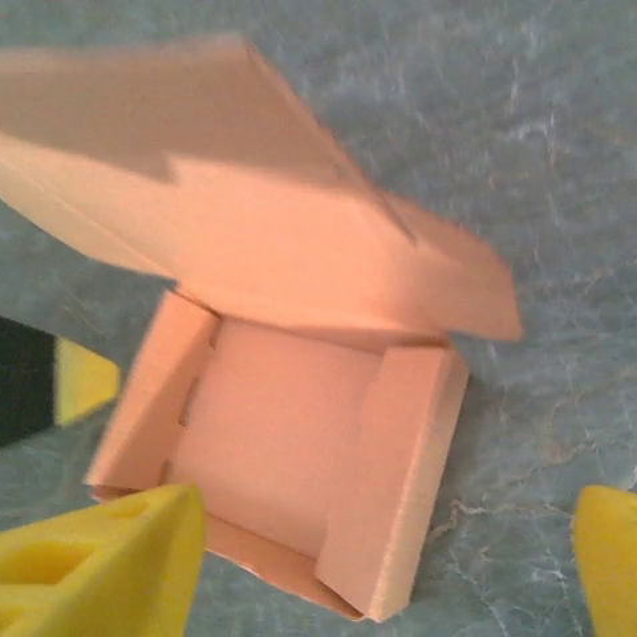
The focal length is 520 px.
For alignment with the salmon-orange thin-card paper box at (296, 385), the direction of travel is left.
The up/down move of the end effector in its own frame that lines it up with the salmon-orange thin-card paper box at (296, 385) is 7.5 cm down.
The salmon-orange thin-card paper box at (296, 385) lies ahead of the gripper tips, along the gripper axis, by 15.2 cm.
